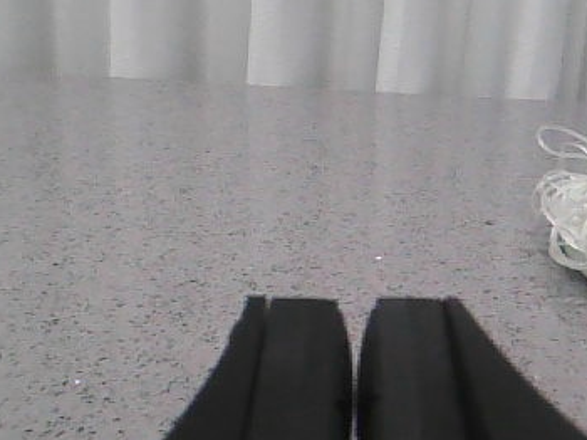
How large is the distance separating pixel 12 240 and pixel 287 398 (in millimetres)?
368

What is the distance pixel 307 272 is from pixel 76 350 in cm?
11.7

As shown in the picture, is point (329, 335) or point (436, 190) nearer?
point (329, 335)

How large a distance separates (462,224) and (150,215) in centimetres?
17.7

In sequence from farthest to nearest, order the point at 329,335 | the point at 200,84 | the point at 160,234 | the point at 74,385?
the point at 200,84, the point at 160,234, the point at 74,385, the point at 329,335

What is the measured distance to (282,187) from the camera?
519mm

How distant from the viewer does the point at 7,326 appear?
35.2cm

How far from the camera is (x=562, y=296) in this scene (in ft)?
1.26

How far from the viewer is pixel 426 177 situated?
549 mm

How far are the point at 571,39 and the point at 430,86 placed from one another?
0.487 ft

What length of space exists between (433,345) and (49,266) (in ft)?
1.08

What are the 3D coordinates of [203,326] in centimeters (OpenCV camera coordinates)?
(-3.7, 4.4, 35.3)

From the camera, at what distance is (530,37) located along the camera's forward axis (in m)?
0.76

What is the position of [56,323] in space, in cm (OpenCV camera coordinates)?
(-9.7, 4.2, 35.4)

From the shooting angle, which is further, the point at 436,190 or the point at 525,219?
the point at 436,190

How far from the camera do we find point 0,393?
30.8 centimetres

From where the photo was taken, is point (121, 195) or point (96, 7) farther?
point (96, 7)

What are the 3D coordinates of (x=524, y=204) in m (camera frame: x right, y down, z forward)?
(0.144, -0.010, 0.505)

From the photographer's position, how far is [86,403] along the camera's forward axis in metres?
0.30

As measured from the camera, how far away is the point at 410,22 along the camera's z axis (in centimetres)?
76.5

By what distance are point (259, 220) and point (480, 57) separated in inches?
16.36

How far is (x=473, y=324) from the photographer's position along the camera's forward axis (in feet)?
0.35

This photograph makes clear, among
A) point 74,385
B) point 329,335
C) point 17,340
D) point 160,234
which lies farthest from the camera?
point 160,234
